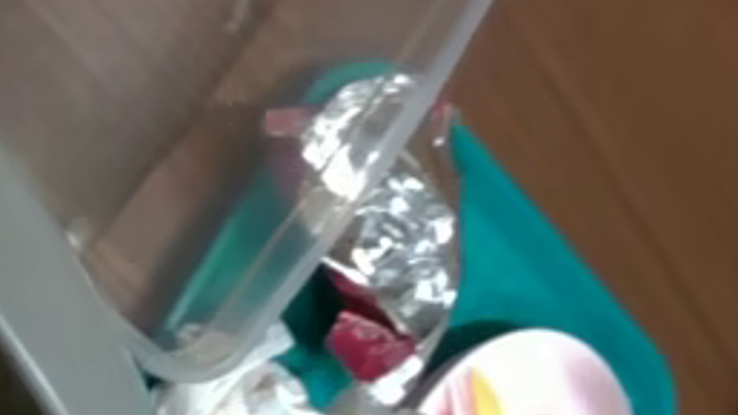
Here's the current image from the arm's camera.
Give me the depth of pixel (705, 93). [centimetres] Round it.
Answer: 56 centimetres
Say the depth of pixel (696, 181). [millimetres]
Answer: 559 millimetres
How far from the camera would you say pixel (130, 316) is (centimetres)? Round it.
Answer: 32 centimetres
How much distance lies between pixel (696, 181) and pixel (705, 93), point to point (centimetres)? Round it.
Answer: 5 centimetres
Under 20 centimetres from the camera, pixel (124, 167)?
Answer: No
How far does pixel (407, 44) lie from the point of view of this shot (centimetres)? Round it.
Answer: 29 centimetres
